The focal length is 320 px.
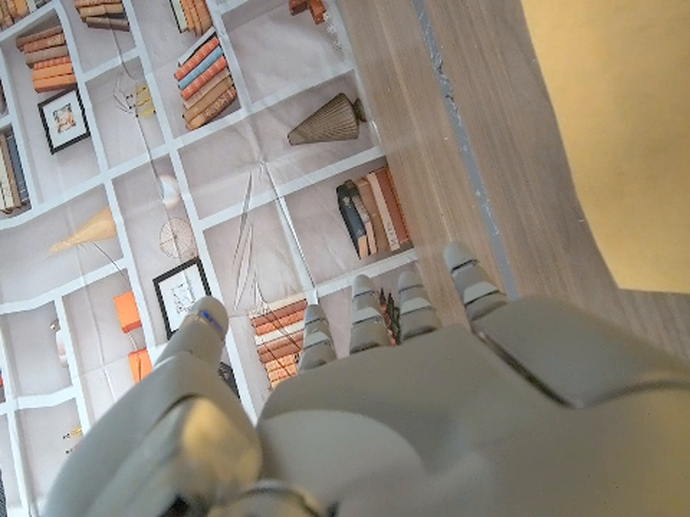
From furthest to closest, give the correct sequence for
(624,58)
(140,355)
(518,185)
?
(140,355) → (518,185) → (624,58)

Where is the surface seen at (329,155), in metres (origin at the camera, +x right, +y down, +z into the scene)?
(-0.029, -0.156, 0.538)

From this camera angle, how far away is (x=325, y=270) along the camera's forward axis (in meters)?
0.52

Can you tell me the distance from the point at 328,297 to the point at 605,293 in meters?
0.37

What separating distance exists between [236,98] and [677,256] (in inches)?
22.78

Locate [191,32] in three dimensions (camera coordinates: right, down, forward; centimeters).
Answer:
(-28.2, -37.9, 56.5)

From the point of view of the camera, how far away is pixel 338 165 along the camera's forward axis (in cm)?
53.6

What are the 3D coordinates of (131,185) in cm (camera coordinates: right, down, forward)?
(-38.5, -12.0, 53.2)

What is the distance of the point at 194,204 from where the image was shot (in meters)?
0.53

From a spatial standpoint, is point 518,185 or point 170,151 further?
point 170,151

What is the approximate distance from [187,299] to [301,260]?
0.665 feet

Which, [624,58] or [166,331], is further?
[166,331]

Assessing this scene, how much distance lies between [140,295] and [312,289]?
30.2cm

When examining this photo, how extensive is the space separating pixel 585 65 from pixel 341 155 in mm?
408

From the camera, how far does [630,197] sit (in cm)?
15.1

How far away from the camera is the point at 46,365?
497 mm

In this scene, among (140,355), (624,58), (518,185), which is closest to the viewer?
(624,58)

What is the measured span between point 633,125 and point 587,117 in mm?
21

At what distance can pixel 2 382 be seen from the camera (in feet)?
1.63

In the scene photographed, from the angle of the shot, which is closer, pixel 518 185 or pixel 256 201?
pixel 518 185

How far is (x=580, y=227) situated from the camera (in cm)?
18.3

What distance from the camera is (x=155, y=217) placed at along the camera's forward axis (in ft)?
1.72

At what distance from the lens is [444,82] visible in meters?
0.28
